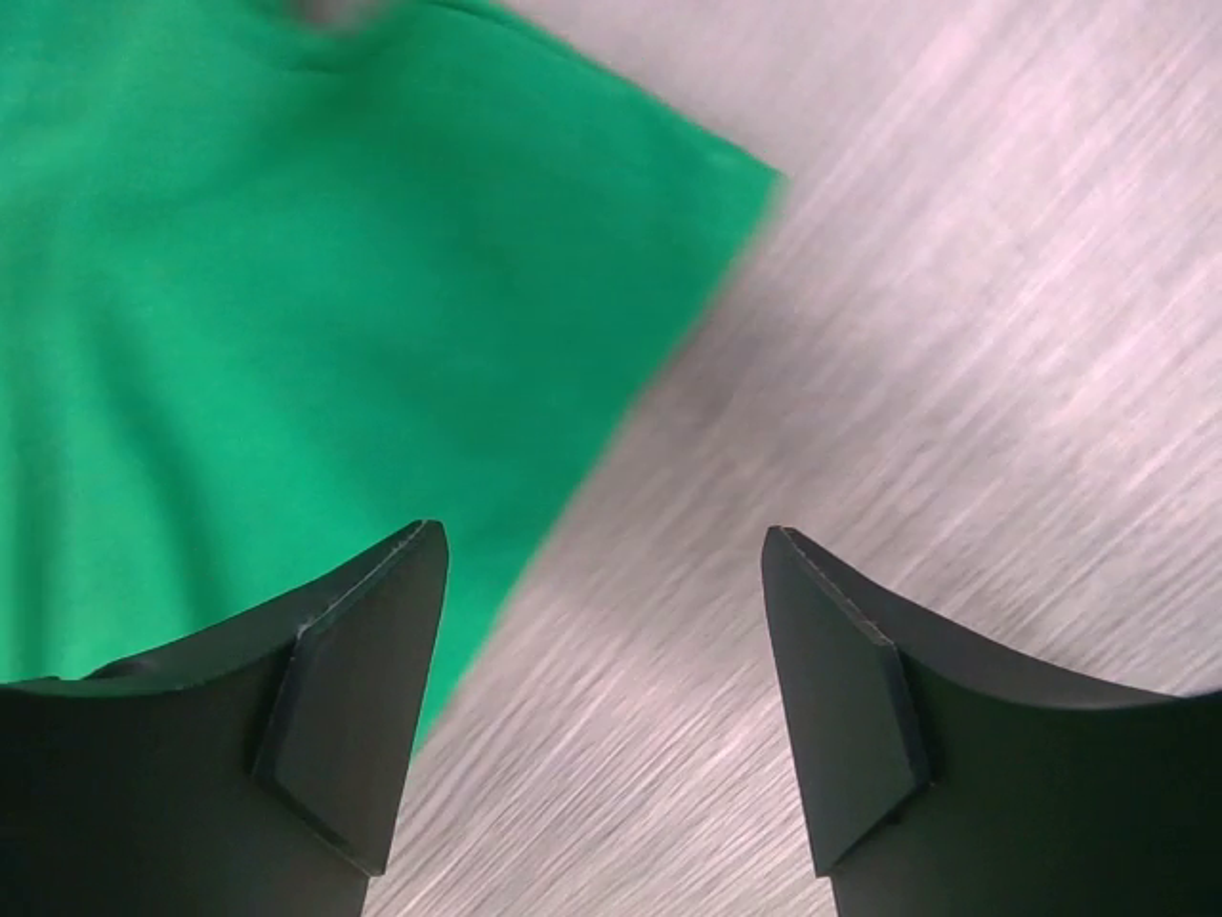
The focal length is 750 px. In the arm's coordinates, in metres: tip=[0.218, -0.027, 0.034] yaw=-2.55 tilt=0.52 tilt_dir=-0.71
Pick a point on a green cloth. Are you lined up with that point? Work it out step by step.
Green cloth: at (350, 285)
Spot straight below the gripper: (617, 498)
Gap right in the image ≈ -0.058 m
Gap up in the image ≈ 0.047 m
Image right, in the arm's axes = (cos(yaw), sin(yaw)) = (cos(-2.55), sin(-2.55)) = (-0.830, -0.558)
Image up, in the arm's axes = (-sin(yaw), cos(yaw)) = (0.558, -0.830)
Move = gap right · image right + gap up · image up = -0.058 · (-0.830, -0.558) + 0.047 · (0.558, -0.830) = (0.074, -0.007) m
Target = tip + move = (0.218, -0.027) + (0.074, -0.007) = (0.292, -0.034) m
Length of the move = √(0.074² + (-0.007)²) = 0.074 m
Lined up (within 0.02 m)? 0.074 ≥ 0.02, so no
